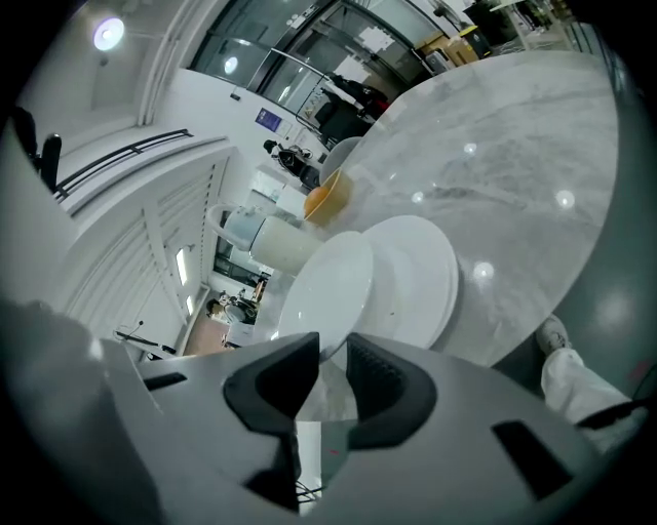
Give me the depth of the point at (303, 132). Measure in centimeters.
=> 226
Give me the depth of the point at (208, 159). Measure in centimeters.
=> 183
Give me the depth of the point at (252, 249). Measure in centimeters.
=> 22
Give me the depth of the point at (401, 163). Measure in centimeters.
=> 21
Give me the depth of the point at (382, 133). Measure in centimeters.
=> 34
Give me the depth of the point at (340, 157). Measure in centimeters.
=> 59
